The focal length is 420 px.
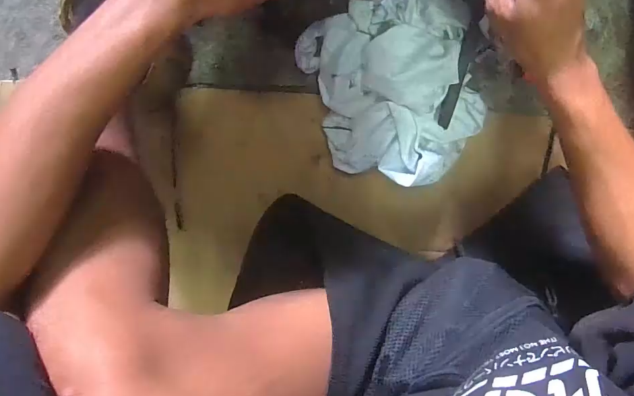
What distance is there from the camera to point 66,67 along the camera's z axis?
0.207 meters

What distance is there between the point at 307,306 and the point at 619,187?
0.893 feet

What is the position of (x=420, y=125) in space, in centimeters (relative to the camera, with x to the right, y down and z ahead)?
(11.4, -8.0, 44.7)

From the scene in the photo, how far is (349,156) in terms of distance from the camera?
47.3cm

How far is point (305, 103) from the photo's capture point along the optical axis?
0.477 m

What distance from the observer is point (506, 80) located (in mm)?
436

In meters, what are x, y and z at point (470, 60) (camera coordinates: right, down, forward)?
(0.168, -0.152, 0.420)

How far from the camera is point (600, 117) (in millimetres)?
258

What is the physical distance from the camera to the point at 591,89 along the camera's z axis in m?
0.260

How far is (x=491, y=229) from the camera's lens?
48.7cm

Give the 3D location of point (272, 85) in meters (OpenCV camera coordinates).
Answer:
(-0.055, -0.129, 0.472)

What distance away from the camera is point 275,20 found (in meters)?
0.445

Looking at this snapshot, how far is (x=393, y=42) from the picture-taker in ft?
1.334
